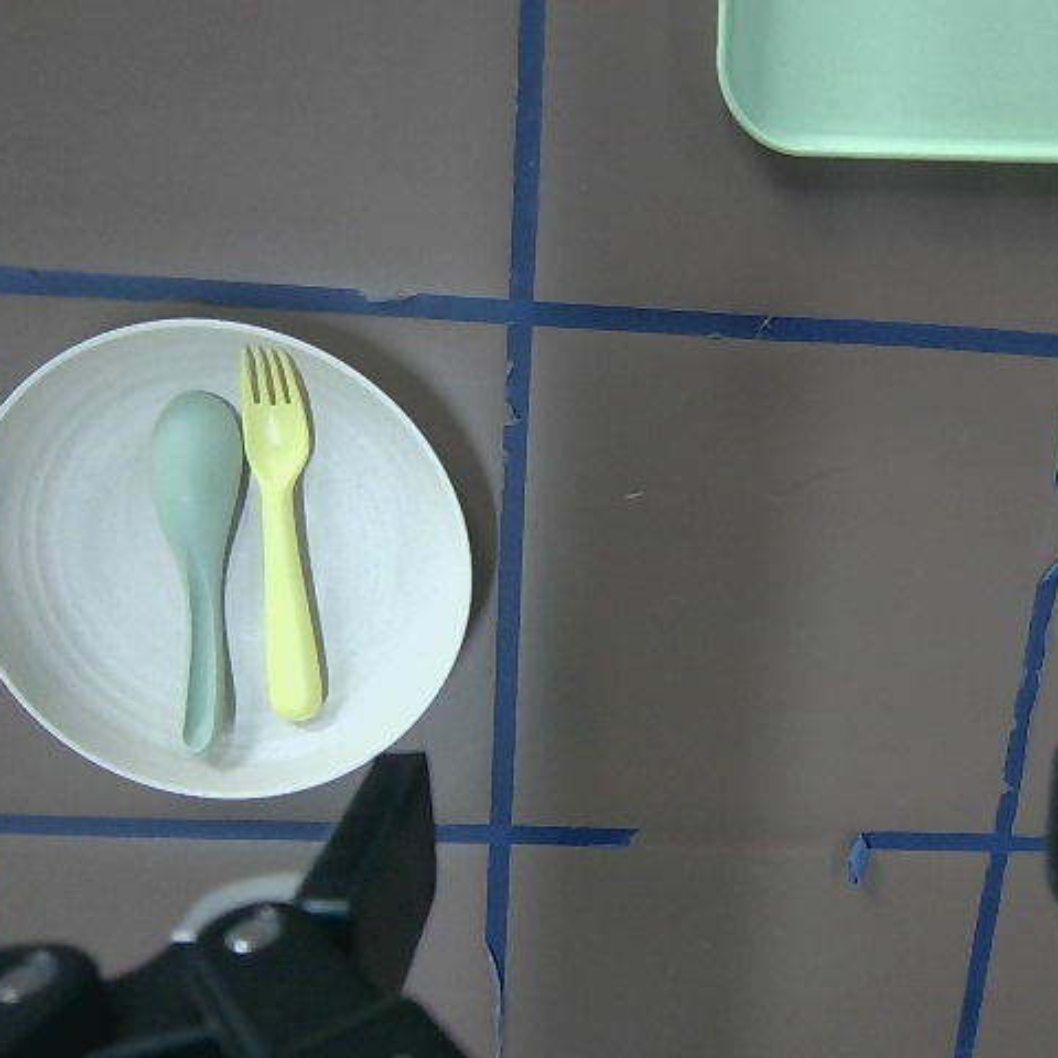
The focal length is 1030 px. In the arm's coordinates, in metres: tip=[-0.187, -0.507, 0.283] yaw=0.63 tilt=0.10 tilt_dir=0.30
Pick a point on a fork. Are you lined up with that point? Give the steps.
Fork: pixel (272, 386)
Where the gripper would land: (642, 460)
Offset right in the image ≈ -0.146 m
Offset up in the image ≈ 0.034 m
Image right, in the arm's axes = (cos(yaw), sin(yaw)) = (cos(0.63), sin(0.63)) = (0.808, 0.589)
Image up, in the arm's axes = (-sin(yaw), cos(yaw)) = (-0.589, 0.808)
Move = offset right · image right + offset up · image up = -0.146 · (0.808, 0.589) + 0.034 · (-0.589, 0.808) = (-0.138, -0.059) m
New position = tip + move = (-0.187, -0.507) + (-0.138, -0.059) = (-0.325, -0.566) m
Distance to move = √((-0.138)² + (-0.059)²) = 0.150 m
Lined up (within 0.02 m)? 0.150 ≥ 0.02, so no
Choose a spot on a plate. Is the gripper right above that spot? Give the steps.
Plate: pixel (69, 583)
Where the gripper would land: (642, 460)
Offset right in the image ≈ -0.238 m
Offset up in the image ≈ -0.044 m
Image right, in the arm's axes = (cos(yaw), sin(yaw)) = (cos(0.63), sin(0.63)) = (0.808, 0.589)
Image up, in the arm's axes = (-sin(yaw), cos(yaw)) = (-0.589, 0.808)
Move = offset right · image right + offset up · image up = -0.238 · (0.808, 0.589) + (-0.044) · (-0.589, 0.808) = (-0.166, -0.176) m
New position = tip + move = (-0.187, -0.507) + (-0.166, -0.176) = (-0.353, -0.683) m
Distance to move = √((-0.166)² + (-0.176)²) = 0.242 m
Lined up (within 0.02 m)? 0.242 ≥ 0.02, so no
